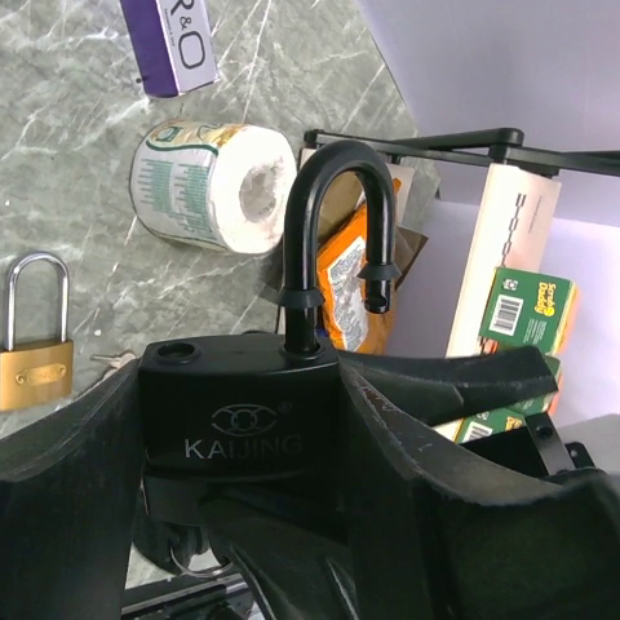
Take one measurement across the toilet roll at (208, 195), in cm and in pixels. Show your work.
Physical size ≈ 9.2 cm
Endpoints: (197, 245), (224, 124)
Size in the image = √((224 - 197)² + (245 - 124)²) = 124 px
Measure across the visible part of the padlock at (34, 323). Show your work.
Physical size ≈ 11.2 cm
Endpoints: (34, 252), (34, 404)
Size in the image = 404 - 252 = 152 px
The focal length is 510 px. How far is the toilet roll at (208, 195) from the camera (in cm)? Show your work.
Depth = focal length × physical size / size in the image = 510 × 9.2 / 124 = 37.8 cm
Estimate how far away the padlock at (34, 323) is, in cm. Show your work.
Depth = focal length × physical size / size in the image = 510 × 11.2 / 152 = 37.6 cm
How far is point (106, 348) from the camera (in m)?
0.432
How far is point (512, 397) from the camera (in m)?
0.184
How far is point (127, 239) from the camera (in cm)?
41.9
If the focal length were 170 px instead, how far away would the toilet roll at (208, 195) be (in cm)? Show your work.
Depth = focal length × physical size / size in the image = 170 × 9.2 / 124 = 12.6 cm
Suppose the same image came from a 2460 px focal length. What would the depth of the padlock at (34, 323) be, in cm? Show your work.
Depth = focal length × physical size / size in the image = 2460 × 11.2 / 152 = 181.3 cm
